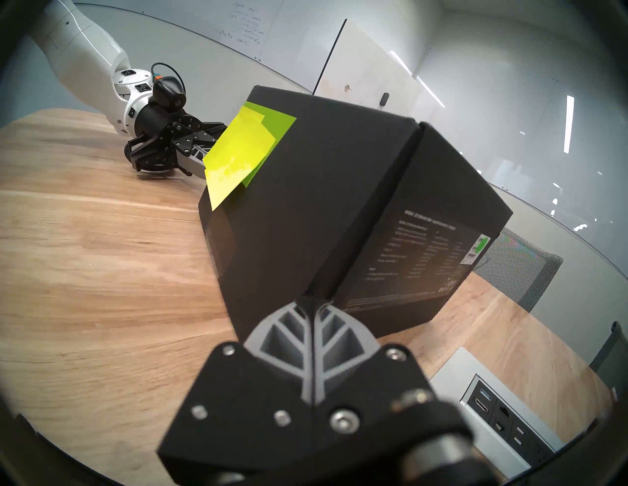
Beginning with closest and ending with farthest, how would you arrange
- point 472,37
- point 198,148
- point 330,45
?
point 198,148 → point 330,45 → point 472,37

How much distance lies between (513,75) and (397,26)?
1.246m

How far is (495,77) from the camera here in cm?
191.1

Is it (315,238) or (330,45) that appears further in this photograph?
(330,45)

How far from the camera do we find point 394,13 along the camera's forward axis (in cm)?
195.7

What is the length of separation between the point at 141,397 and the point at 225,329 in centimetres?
6.4

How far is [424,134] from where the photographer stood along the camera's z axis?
95 millimetres

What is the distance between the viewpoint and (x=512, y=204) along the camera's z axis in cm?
183.3

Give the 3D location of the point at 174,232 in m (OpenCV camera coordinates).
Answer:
(-0.131, -0.004, 0.220)

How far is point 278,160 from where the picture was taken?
0.510 ft

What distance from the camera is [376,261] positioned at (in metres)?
0.126

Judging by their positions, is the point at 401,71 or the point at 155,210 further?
the point at 401,71

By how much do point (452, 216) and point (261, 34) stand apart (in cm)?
209.6

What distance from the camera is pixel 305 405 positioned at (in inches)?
2.11

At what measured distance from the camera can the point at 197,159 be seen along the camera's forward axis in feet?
0.943

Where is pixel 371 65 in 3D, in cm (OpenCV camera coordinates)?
(52.1, -147.4, 188.6)

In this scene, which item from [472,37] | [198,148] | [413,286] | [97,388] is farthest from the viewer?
[472,37]

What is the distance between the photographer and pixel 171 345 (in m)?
0.125

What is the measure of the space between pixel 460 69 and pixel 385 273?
10.220ft

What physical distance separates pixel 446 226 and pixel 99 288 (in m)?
0.223

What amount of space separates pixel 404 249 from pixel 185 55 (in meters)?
1.970

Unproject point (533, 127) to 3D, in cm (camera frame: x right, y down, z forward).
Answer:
(195.7, -95.7, 168.8)

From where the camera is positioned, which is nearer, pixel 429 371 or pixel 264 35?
pixel 429 371
